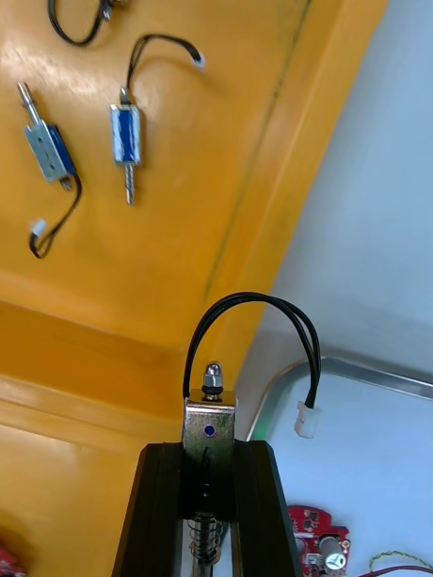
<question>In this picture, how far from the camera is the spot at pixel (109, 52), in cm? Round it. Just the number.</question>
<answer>20</answer>
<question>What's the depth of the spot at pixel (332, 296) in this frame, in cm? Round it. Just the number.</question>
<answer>25</answer>
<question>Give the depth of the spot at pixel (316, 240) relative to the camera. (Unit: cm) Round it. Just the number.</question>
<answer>24</answer>
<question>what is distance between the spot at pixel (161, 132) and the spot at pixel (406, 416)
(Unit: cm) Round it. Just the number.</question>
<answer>26</answer>
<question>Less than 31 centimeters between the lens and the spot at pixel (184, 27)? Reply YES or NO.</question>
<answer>YES</answer>
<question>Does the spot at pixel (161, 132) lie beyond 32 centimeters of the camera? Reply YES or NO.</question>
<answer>NO</answer>
